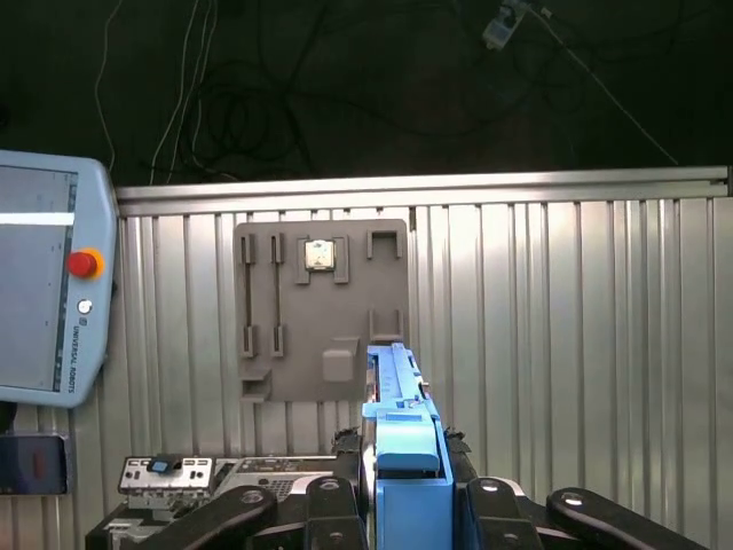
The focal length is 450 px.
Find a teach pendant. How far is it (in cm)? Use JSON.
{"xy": [46, 287], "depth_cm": 53.0}
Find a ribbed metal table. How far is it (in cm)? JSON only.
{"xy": [573, 343], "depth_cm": 54.7}
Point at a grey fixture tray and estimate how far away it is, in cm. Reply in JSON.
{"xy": [344, 356], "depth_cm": 41.0}
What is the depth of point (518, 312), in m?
0.549
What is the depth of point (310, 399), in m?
0.551
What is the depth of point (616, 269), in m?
0.545
